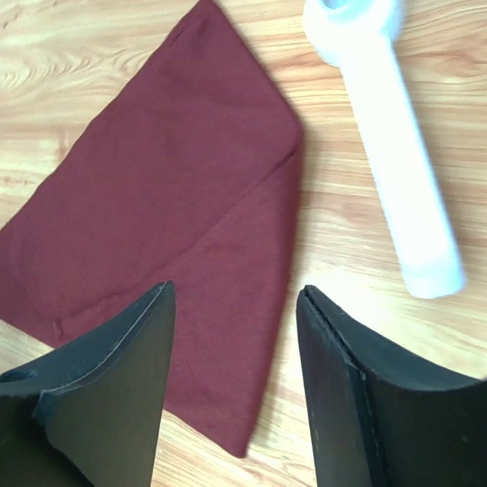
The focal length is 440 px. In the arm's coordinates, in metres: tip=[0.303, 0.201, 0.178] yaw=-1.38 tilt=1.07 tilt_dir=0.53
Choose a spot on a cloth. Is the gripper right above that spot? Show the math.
Cloth: at (164, 205)
Going straight down, the gripper lands at: (365, 286)
Offset right in the picture ≈ -0.171 m
Offset up in the picture ≈ 0.070 m
Picture right, in the arm's axes = (cos(yaw), sin(yaw)) = (cos(-1.38), sin(-1.38)) = (0.190, -0.982)
Picture up, in the arm's axes = (-sin(yaw), cos(yaw)) = (0.982, 0.190)
Move = offset right × picture right + offset up × picture up = -0.171 × (0.190, -0.982) + 0.070 × (0.982, 0.190) = (0.036, 0.181) m
Target = tip + move = (0.303, 0.201) + (0.036, 0.181) = (0.339, 0.382) m
Distance to move = √(0.036² + 0.181²) = 0.185 m
Lined up (within 0.02 m)? 0.185 ≥ 0.02, so no
